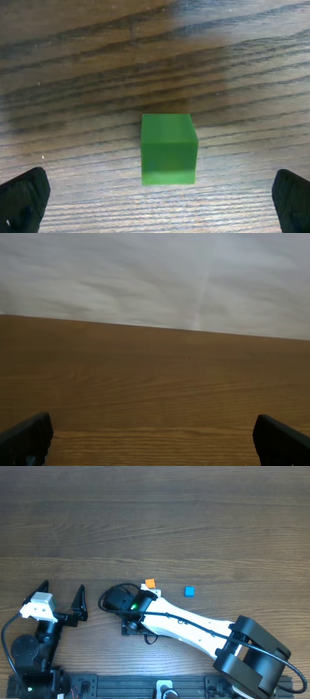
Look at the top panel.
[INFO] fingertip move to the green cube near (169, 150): 0 cm to the right / 1 cm up / 1 cm forward
